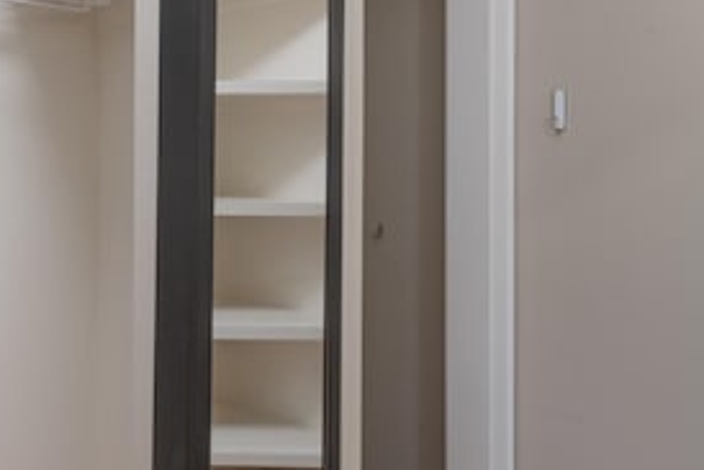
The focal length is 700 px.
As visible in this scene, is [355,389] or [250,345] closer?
[250,345]

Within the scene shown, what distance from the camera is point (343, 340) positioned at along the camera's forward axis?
4.80 feet

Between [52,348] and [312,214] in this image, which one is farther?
[52,348]

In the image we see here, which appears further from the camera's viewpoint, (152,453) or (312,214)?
(312,214)

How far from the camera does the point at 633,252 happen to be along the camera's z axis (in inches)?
82.7

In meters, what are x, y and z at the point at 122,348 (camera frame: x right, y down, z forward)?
(-0.57, 0.28, 1.68)

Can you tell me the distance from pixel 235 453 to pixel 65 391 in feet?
2.20

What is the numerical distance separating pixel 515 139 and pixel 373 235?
0.62 metres

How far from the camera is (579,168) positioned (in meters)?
2.14

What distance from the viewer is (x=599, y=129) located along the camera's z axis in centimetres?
211

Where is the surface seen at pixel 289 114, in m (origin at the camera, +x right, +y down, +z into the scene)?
(-0.12, -0.22, 1.27)

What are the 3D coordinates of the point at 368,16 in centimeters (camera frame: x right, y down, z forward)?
(4, -79, 256)

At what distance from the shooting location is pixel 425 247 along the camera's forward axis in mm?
2497

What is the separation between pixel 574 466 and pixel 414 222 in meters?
0.83

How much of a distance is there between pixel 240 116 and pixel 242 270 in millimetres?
262

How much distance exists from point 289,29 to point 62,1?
0.56m

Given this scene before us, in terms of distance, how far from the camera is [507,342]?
2253 millimetres

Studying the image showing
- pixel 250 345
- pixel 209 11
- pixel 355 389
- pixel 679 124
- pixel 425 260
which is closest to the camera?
pixel 209 11

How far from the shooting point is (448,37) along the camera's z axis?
221 centimetres

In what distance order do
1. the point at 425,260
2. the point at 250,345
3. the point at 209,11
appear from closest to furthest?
the point at 209,11
the point at 250,345
the point at 425,260

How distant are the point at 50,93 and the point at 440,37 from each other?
135cm

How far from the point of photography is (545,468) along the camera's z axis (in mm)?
2256

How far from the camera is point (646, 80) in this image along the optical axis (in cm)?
204
